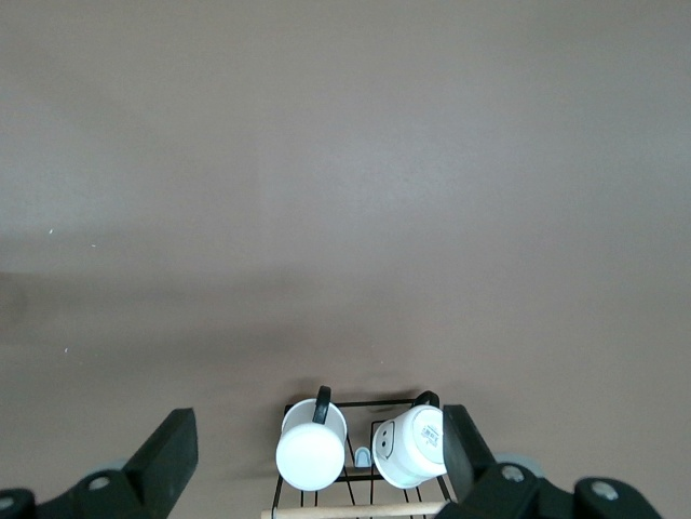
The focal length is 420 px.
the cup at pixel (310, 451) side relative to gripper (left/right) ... left
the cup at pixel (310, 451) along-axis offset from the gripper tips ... 0.326 m
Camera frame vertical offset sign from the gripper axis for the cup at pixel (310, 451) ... down
